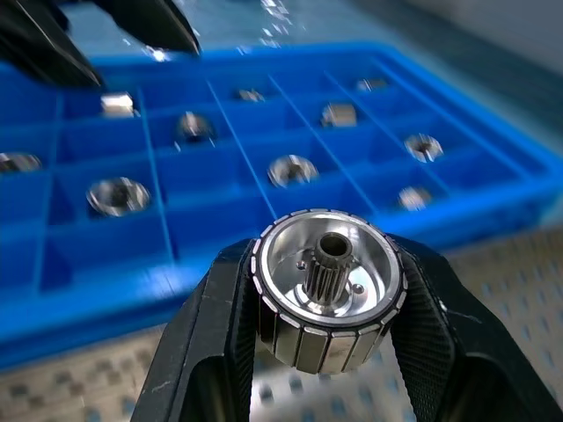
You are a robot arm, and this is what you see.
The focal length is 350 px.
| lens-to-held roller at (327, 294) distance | 7.5 cm |
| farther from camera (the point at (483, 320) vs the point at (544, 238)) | the point at (544, 238) |
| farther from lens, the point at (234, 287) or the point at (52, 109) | the point at (52, 109) |
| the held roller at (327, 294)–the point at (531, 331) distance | 18.0 cm |
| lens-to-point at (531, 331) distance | 19.0 cm |
